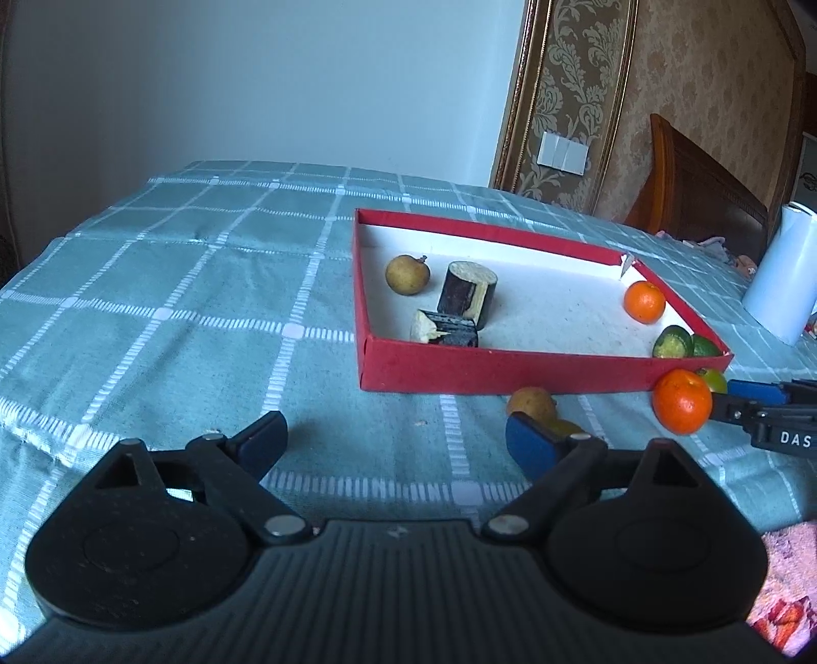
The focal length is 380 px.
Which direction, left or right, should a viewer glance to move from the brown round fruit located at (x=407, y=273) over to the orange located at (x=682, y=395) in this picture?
right
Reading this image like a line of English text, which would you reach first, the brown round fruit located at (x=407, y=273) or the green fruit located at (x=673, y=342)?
the brown round fruit
